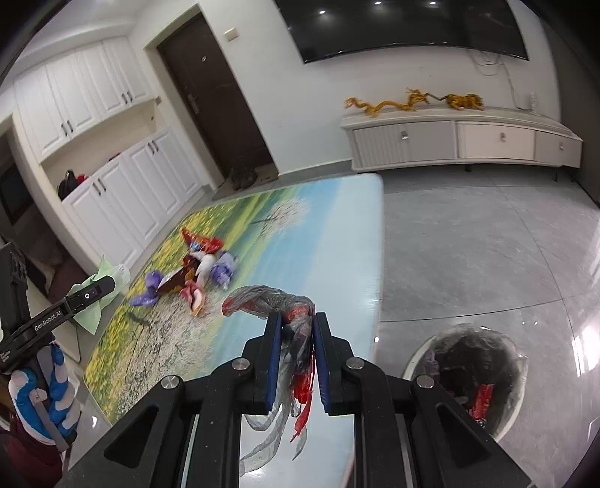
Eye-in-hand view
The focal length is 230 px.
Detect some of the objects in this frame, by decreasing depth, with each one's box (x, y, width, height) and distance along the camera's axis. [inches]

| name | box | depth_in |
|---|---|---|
| dark shoe | [241, 169, 17, 20] | 78.3 |
| white cabinet | [151, 129, 49, 72] | 76.7 |
| white cabinet | [123, 139, 59, 81] | 65.8 |
| white cabinet | [94, 156, 70, 92] | 55.3 |
| golden dragon figurine | [345, 88, 138, 29] | 32.3 |
| red plastic wrapper | [181, 227, 43, 27] | 16.1 |

